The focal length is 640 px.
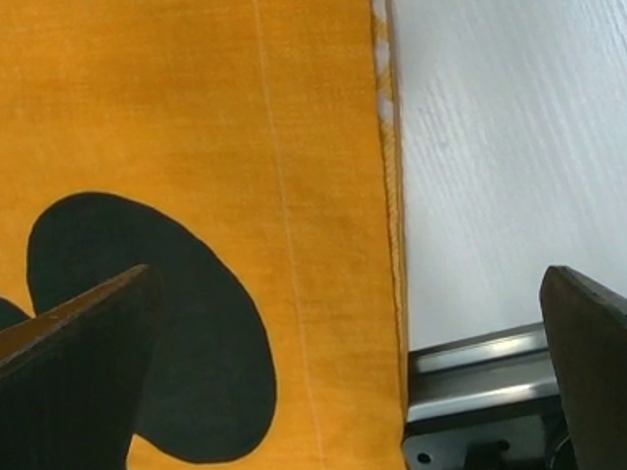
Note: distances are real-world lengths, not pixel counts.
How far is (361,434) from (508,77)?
19.3 cm

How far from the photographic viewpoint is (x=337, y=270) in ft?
0.958

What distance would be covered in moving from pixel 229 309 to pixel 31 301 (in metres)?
0.116

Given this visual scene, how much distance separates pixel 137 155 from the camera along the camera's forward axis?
0.296m

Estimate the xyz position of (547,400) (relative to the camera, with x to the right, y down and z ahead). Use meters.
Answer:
(0.108, 0.076, 0.292)

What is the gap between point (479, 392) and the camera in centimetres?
30.3

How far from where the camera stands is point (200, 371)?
13.60 inches

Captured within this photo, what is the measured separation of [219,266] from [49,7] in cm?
13.6

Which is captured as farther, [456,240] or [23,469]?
[456,240]

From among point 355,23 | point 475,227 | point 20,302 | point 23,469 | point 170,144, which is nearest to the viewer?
point 23,469

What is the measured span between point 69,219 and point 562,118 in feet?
0.772

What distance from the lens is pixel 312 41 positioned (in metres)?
0.248

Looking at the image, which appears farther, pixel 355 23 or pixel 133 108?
pixel 133 108

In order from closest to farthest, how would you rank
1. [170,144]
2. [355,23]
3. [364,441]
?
[355,23] < [170,144] < [364,441]

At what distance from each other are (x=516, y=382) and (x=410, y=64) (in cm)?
15.5

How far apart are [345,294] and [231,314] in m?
0.061

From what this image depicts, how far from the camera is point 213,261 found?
311 millimetres

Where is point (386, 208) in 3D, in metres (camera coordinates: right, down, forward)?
(0.031, -0.012, 0.271)

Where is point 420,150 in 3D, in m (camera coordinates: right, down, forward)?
(0.044, -0.034, 0.258)

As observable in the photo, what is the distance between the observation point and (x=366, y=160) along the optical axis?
0.264 metres

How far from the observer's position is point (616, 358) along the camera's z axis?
10.5 cm

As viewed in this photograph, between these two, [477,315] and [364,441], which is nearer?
[477,315]

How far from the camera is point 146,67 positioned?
0.900ft
